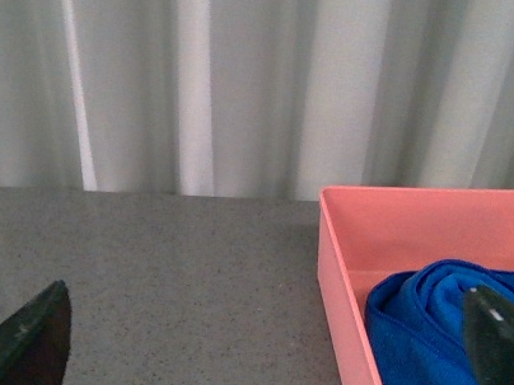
How distant is the towel at (452, 361) from the gripper fingertips?
A: 33 centimeters
B: 56 centimeters
Answer: A
How far ahead of the fingertips, along the approach axis, is the bin at (342, 294)?
A: 11 centimeters
B: 22 centimeters
Answer: B
The bin at (342, 294) sits on which side of the fingers, left or right?
A: right
B: left
Answer: A
